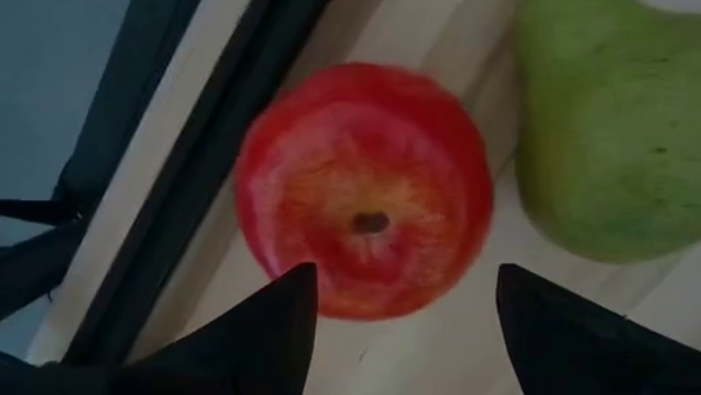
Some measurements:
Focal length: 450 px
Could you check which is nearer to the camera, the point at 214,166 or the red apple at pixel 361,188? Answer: the red apple at pixel 361,188
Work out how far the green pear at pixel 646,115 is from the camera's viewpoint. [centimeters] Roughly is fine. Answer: 10 cm
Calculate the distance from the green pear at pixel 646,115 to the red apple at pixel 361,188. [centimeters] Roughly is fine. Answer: 7 cm
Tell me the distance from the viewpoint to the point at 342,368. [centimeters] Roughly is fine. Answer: 21 cm
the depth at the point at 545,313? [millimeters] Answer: 80 mm
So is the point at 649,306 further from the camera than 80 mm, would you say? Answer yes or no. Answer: yes
